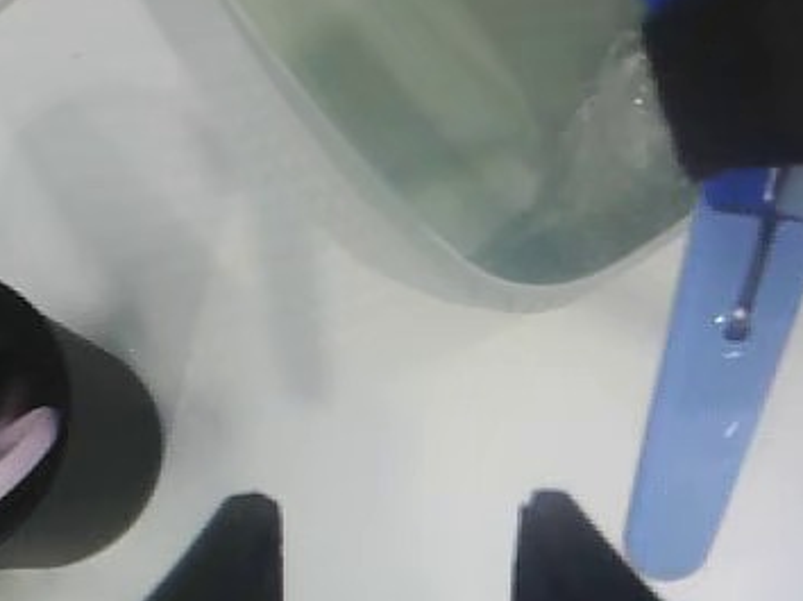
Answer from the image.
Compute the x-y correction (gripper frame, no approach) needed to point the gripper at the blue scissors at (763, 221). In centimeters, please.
5.2 centimeters to the right and 2.4 centimeters up

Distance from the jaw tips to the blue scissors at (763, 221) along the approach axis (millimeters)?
49 millimeters

